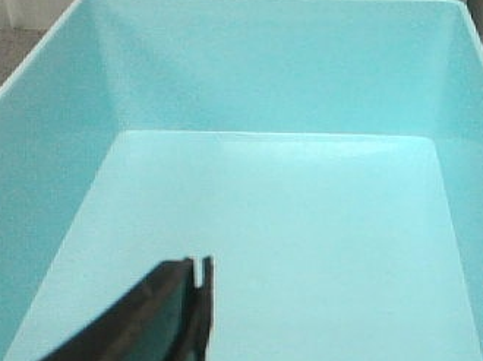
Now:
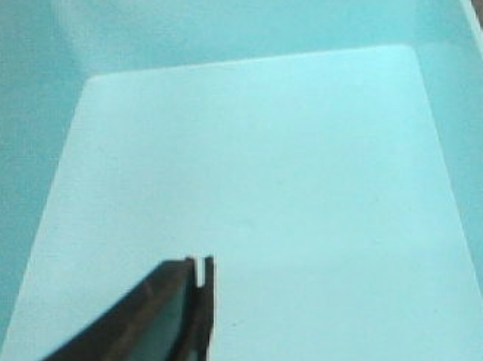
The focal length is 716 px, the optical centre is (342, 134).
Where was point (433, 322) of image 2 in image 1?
out of view
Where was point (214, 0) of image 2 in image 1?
[252, 72]
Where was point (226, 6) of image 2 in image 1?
[262, 79]
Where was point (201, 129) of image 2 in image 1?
[222, 189]
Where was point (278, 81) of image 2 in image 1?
[301, 155]
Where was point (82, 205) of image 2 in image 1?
[98, 245]
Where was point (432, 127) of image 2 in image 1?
[446, 214]
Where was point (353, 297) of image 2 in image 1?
out of view
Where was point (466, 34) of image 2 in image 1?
out of view
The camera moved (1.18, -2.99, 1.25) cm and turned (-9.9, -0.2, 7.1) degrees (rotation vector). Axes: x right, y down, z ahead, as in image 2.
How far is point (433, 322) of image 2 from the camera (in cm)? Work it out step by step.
In image 1: out of view, so can't triangulate
Estimated depth ~ 32.1 cm
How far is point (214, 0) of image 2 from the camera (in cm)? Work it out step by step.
In image 1: (252, 72)
Lens distortion: small
Without the rotation = (252, 72) rotated by (9.9, 0.2, -7.1) degrees = (237, -43)
Disparity in y = -43 - 0 = -43 px
Pixels from centre = -43 - 134 = -177 px
Depth = (focal length * move down - pixels from centre * move ahead) / disparity = (716 * (-2.99) - (-177) * 1.25) / (-43) = (-2140.84 - (-221.25)) / (-43) = -1919.59 / (-43) = 44.6 cm
